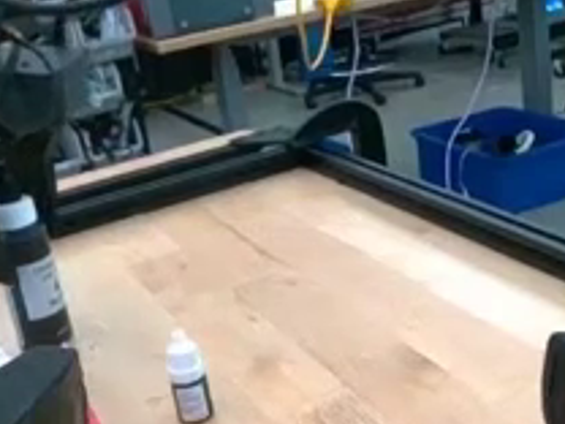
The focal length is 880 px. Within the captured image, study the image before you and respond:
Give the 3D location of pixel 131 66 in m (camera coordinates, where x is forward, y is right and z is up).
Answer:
(2.290, -0.399, 0.380)

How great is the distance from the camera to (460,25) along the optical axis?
4566 mm

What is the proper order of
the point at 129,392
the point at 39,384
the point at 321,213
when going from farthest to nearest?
1. the point at 321,213
2. the point at 129,392
3. the point at 39,384

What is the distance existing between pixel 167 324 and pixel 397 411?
0.178 m

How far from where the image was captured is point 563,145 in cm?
266.7

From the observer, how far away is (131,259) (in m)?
0.657

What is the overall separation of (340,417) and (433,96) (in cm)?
325.1

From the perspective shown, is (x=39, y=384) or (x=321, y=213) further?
(x=321, y=213)

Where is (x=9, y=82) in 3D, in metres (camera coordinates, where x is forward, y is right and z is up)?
(0.460, -0.146, 0.068)

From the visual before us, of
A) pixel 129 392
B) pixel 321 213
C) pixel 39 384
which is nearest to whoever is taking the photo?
pixel 39 384

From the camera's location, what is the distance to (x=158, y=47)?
220.0 cm

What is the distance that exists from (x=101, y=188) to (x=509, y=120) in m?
2.255

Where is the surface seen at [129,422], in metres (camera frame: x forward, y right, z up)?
(0.443, -0.079, -0.107)

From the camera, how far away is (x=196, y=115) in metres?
3.285

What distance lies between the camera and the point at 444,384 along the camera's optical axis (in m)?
0.437

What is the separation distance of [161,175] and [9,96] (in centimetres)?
33.7

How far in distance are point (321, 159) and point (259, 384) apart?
36.1cm

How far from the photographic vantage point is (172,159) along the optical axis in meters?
0.825

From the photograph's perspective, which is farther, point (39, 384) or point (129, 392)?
point (129, 392)

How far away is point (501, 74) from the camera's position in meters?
3.683

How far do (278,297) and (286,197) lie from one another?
0.195 meters

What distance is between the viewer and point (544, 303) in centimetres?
50.0

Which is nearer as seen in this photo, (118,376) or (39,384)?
(39,384)
